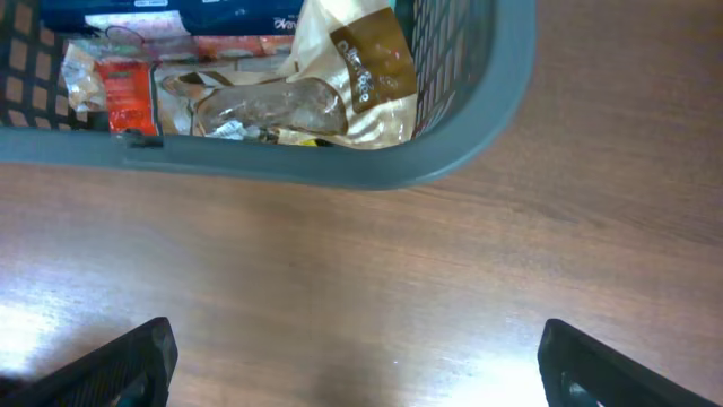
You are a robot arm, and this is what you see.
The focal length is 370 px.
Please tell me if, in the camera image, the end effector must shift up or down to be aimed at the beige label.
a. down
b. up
b
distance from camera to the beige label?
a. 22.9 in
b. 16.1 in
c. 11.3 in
c
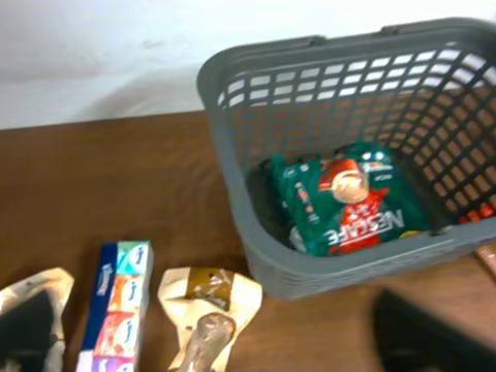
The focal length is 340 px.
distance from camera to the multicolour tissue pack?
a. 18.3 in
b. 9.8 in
a
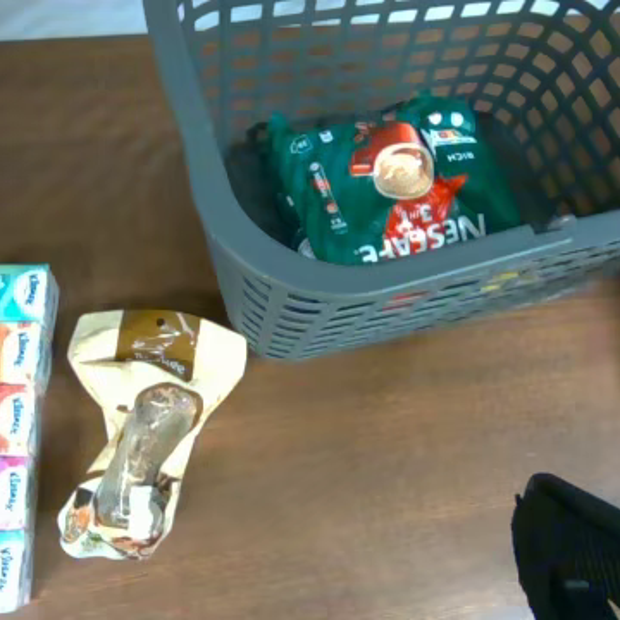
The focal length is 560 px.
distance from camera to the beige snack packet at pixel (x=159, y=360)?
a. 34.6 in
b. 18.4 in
b
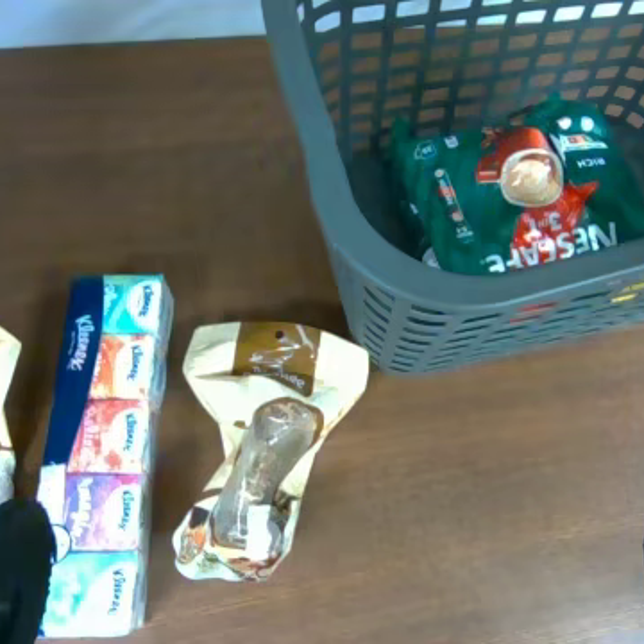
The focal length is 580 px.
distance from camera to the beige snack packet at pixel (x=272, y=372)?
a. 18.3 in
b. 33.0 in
a
